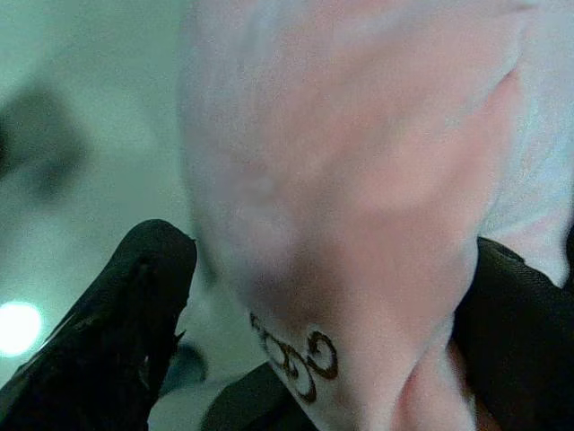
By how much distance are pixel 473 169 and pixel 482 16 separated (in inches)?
1.32

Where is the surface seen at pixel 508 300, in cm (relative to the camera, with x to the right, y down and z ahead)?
(4.3, 1.7, 7.1)

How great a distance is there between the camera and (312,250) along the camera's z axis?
7.8 cm

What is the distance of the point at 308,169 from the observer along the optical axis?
81 millimetres

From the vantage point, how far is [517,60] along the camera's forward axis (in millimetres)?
78

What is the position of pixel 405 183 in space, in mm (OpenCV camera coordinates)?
(23, -5, 71)

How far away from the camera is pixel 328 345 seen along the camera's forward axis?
0.248 ft

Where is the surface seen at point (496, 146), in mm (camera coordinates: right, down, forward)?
(43, -13, 75)

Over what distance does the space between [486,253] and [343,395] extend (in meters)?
0.042

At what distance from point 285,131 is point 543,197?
0.073m

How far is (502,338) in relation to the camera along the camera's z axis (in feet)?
0.235

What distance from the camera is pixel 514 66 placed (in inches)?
3.06

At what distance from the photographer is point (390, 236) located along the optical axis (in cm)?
7.1

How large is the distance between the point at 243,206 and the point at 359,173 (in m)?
0.039

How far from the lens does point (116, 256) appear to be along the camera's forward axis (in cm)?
7.9

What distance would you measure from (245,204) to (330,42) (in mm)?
46

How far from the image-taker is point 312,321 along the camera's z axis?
0.257ft

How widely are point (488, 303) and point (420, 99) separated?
4.4 cm
